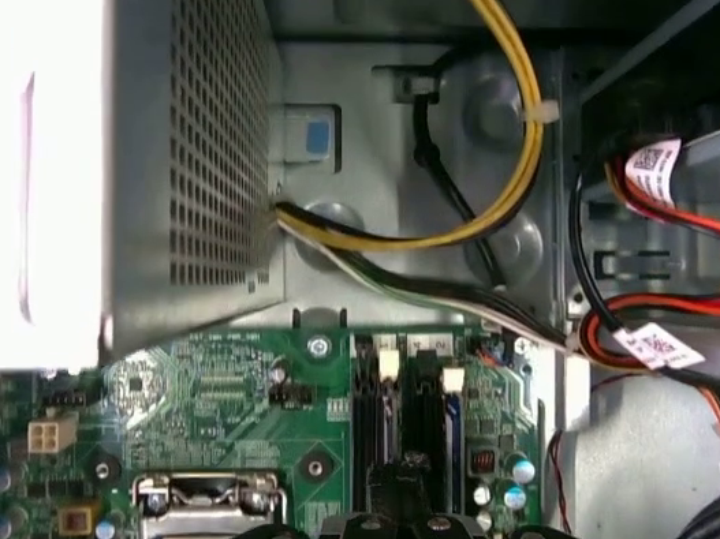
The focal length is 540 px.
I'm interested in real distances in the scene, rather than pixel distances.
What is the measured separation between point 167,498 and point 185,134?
0.153 metres

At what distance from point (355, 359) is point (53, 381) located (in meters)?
0.106

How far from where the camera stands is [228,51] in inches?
4.20

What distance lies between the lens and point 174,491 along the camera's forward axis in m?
0.188

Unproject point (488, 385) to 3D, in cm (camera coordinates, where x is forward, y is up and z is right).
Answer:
(19.5, -4.2, 4.6)

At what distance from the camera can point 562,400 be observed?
20.2 centimetres

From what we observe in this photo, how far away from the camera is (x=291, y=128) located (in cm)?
20.5

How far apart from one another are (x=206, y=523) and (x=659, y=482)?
17.5 cm

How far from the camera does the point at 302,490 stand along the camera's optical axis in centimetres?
19.2

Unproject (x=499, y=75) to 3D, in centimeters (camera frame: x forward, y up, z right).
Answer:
(20.8, 7.5, 5.4)

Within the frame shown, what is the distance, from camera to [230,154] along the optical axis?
11.1 centimetres

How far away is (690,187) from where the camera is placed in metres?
0.163

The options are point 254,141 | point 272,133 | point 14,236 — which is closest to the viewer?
point 14,236

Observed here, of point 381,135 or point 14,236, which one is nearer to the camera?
point 14,236

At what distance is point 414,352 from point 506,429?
0.045 m

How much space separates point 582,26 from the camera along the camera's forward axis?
192 millimetres

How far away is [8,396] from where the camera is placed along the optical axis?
0.621ft

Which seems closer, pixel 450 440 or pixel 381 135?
pixel 450 440

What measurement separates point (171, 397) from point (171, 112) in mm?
144

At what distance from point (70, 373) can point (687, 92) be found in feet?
0.687

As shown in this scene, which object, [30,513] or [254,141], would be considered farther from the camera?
[30,513]

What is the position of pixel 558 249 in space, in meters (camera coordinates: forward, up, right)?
(0.205, 0.008, 0.075)

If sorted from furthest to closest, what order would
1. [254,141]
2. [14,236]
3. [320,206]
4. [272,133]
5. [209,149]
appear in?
[320,206] > [272,133] > [254,141] > [209,149] > [14,236]
